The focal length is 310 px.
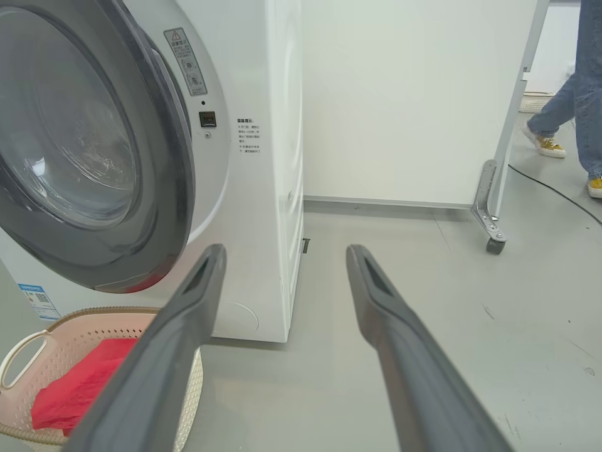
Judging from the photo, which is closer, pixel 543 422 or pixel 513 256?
pixel 543 422

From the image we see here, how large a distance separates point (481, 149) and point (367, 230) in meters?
0.39

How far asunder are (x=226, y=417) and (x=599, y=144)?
1535 mm

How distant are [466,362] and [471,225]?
0.57m

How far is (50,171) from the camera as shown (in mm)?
464

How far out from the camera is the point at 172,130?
275 millimetres

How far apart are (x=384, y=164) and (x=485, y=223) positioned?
0.34 meters

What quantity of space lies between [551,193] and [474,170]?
22.39 inches

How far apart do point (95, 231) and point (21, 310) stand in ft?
1.58

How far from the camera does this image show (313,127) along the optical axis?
3.090 feet

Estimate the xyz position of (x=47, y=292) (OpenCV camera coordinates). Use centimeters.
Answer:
(-50.9, 13.5, 57.4)

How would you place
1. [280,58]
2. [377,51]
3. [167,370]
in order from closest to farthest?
[167,370] → [280,58] → [377,51]

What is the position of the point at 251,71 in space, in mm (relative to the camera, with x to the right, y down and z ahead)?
(-56, -176, 347)

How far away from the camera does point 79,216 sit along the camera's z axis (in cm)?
46.7

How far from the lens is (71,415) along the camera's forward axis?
15.73 inches

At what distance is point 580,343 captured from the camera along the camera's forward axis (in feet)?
2.14

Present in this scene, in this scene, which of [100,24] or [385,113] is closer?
[100,24]

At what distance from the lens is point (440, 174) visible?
3.200 feet

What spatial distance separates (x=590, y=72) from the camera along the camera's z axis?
1.15 m

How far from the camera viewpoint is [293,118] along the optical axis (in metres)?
0.55

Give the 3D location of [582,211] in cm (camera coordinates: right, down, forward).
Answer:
(97.5, -4.9, 112.8)

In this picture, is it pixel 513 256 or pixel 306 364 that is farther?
pixel 513 256

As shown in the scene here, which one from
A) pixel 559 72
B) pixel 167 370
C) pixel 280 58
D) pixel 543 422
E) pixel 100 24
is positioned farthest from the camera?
pixel 559 72
